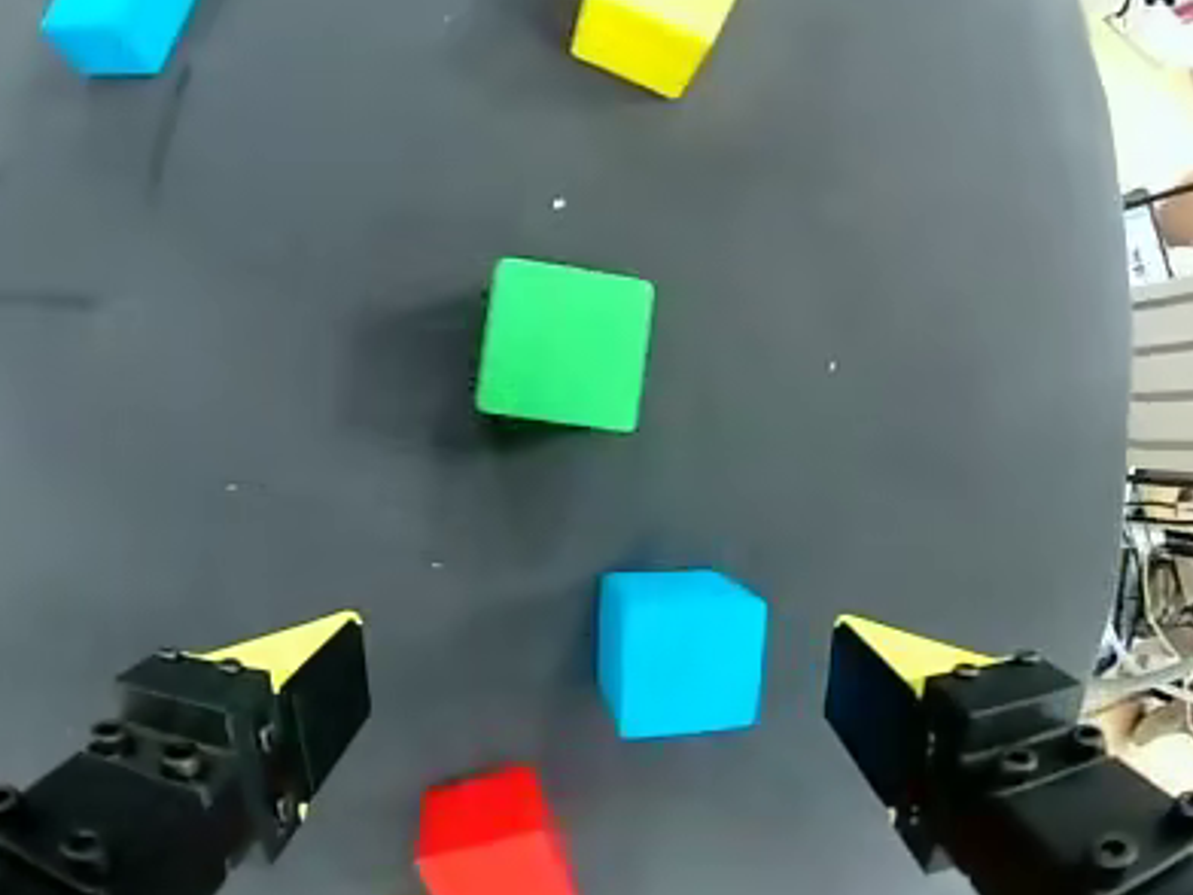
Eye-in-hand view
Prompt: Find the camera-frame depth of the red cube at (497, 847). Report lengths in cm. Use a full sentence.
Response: In camera coordinates, the red cube at (497, 847) has a depth of 11.2 cm.

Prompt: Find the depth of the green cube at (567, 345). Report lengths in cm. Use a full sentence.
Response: In camera coordinates, the green cube at (567, 345) has a depth of 11.9 cm.

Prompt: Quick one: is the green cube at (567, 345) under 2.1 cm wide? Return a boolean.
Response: False

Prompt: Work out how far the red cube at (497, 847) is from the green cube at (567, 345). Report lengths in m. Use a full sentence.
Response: The distance separating the red cube at (497, 847) and the green cube at (567, 345) is roughly 0.109 m.

